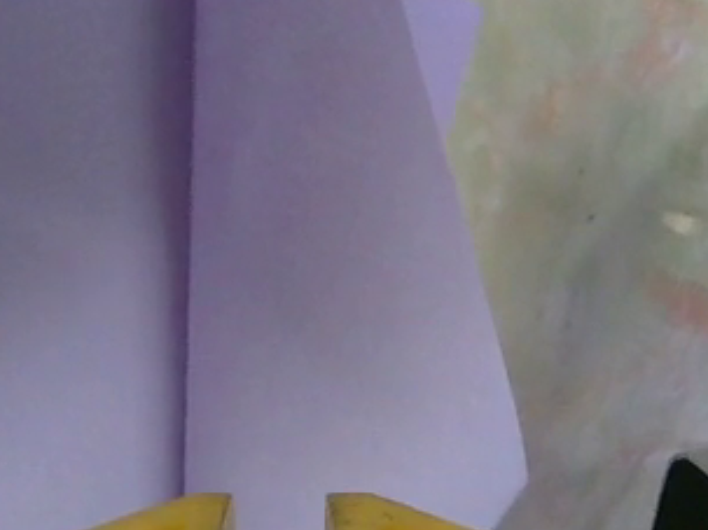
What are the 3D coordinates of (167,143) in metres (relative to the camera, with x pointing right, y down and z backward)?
(-0.025, -0.016, -0.120)

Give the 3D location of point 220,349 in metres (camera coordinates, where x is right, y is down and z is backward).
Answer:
(-0.018, 0.011, -0.121)

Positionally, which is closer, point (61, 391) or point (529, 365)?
point (61, 391)

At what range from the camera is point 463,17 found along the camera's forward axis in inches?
6.46

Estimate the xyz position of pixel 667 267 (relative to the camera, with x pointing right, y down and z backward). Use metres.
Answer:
(0.094, 0.000, -0.287)

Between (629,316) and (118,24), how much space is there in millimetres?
203

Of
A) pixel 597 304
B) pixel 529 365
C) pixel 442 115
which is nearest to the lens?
pixel 442 115

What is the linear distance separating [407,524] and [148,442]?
0.06 metres

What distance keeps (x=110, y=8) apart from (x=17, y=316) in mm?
39

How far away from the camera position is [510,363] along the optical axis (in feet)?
0.73

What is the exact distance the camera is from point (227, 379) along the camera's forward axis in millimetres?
122

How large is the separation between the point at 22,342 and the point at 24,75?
3.3 centimetres

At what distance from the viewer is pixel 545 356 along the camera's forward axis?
0.24 m

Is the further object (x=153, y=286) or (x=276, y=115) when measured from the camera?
(x=153, y=286)

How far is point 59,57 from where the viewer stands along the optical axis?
0.339 feet

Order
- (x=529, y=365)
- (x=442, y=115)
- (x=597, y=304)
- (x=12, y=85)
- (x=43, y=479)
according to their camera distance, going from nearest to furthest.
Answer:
(x=12, y=85)
(x=43, y=479)
(x=442, y=115)
(x=529, y=365)
(x=597, y=304)

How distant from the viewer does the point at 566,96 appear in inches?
8.03

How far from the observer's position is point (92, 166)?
0.11 m

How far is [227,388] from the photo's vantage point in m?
0.12

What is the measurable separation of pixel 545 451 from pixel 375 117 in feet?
0.57

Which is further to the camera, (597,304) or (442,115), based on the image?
(597,304)

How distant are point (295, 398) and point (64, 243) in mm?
35

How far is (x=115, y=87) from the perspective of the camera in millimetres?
111
